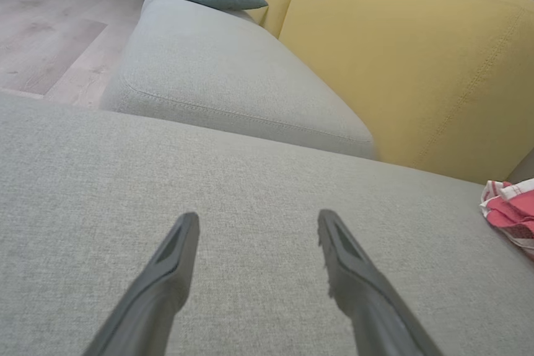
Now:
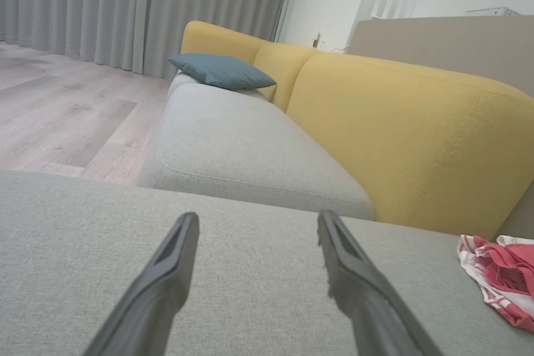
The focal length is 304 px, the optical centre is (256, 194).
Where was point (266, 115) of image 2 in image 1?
[256, 38]
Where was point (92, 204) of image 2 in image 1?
[15, 124]
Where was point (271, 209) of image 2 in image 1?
[264, 142]
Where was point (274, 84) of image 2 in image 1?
[265, 6]
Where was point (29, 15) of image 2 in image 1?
out of view
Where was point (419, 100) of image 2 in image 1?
[442, 20]
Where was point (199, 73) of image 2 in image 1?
out of view
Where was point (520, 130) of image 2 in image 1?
out of view
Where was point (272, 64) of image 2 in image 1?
out of view
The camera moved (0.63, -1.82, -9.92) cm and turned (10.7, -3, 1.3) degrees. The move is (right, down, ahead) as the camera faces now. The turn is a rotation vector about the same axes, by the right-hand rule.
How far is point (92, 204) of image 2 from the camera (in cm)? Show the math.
Same point in image 1: (15, 124)
Lens distortion: too large to triangulate
Estimated depth ≈ 37.2 cm
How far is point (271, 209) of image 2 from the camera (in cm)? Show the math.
Same point in image 1: (264, 142)
Lens distortion: small
Corrected for the turn = (264, 142) rotated by (-10.7, 3, -1.3) degrees = (279, 199)
Shift in y = 199 - 209 = -10 px
Pixels from centre = 199 - 194 = 5 px
Depth = (focal length × move down - pixels from centre × move ahead) / shift = (304 × (-1.82) - 5 × (-9.92)) / (-10) = (-553.28 - (-49.6)) / (-10) = -503.68 / (-10) = 50.4 cm
